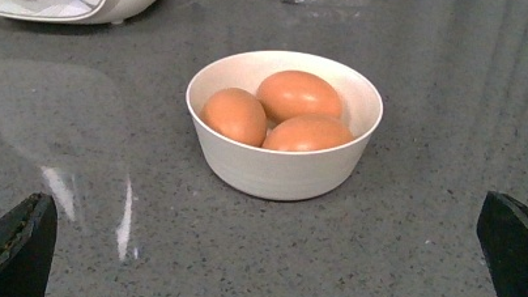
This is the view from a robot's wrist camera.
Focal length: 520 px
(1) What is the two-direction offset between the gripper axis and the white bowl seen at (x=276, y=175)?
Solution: 2.4 cm to the right, then 11.1 cm down
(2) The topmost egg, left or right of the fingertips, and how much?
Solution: 3.8 cm to the right
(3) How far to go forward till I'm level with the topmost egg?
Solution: ~21.1 cm
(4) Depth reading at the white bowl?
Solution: ~28.2 cm
